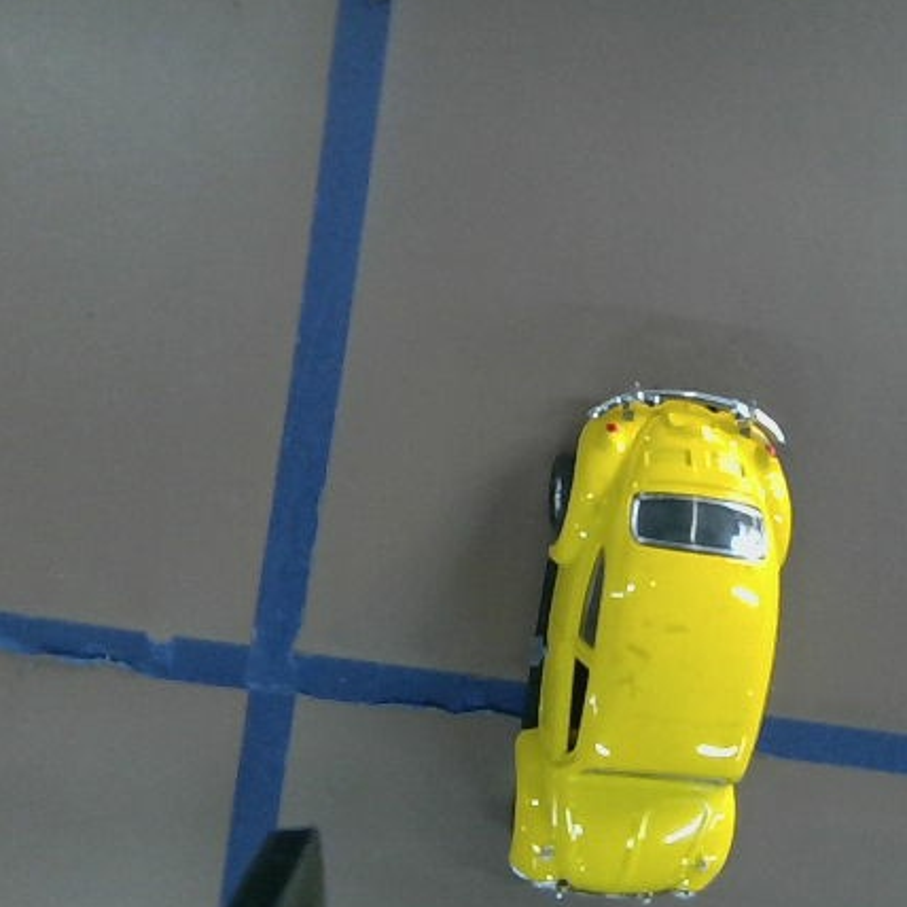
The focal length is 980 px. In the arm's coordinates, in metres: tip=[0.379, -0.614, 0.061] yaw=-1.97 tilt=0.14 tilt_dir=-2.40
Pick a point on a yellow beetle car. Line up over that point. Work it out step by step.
Yellow beetle car: at (668, 501)
Going straight down, the gripper lands at: (585, 769)
Error right in the image ≈ 0.016 m
Error up in the image ≈ 0.052 m
Image right, in the arm's axes = (cos(yaw), sin(yaw)) = (cos(-1.97), sin(-1.97)) = (-0.389, -0.921)
Image up, in the arm's axes = (-sin(yaw), cos(yaw)) = (0.921, -0.389)
Move = error right × image right + error up × image up = 0.016 × (-0.389, -0.921) + 0.052 × (0.921, -0.389) = (0.042, -0.035) m
Goal = tip + move = (0.379, -0.614) + (0.042, -0.035) = (0.421, -0.649) m
Distance to move = √(0.042² + (-0.035)²) = 0.055 m
Lined up before moving (within 0.02 m)? 0.055 ≥ 0.02, so no
